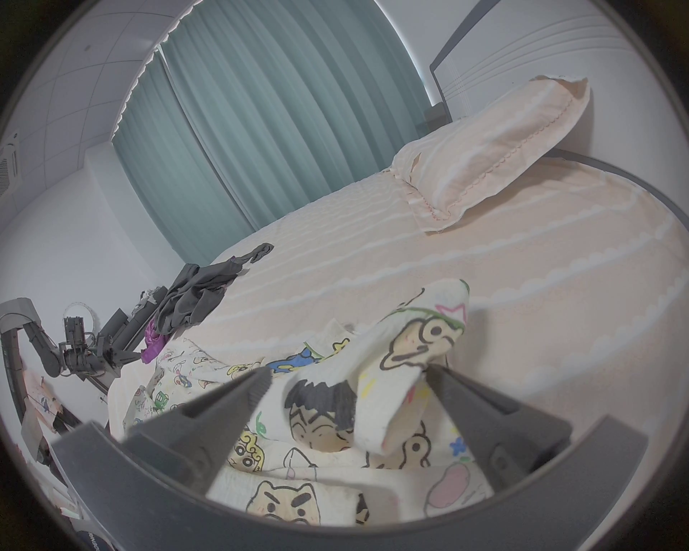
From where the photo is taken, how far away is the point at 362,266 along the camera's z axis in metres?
0.260

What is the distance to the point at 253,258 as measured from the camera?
619 millimetres

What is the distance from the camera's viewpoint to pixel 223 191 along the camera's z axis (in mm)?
1478

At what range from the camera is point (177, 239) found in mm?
1918

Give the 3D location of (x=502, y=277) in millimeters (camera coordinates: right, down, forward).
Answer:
(149, 1, 143)

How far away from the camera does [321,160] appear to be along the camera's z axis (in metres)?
1.250

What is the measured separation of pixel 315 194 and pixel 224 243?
1.217m

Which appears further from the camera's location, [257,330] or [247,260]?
[247,260]

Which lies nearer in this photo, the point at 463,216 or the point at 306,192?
the point at 463,216

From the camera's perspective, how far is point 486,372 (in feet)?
0.315

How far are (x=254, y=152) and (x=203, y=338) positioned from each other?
152.1 centimetres

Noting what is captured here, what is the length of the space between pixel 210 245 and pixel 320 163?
1.609m

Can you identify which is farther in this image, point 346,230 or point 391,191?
point 391,191

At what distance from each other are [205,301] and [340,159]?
1.273 m

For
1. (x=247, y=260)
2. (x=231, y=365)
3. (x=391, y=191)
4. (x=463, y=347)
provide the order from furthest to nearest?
(x=247, y=260), (x=391, y=191), (x=231, y=365), (x=463, y=347)

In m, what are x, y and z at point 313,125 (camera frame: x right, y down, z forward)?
(-0.218, -1.072, 1.095)

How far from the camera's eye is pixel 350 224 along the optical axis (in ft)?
1.391

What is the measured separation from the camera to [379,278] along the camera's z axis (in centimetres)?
22.1

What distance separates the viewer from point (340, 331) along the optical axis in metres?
0.172

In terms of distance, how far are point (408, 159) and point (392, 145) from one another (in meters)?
0.921

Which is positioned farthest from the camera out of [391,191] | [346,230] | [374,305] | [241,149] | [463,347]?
[241,149]

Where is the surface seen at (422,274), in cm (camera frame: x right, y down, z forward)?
(8.5, -0.1, 19.4)

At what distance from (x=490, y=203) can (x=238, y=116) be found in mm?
1774
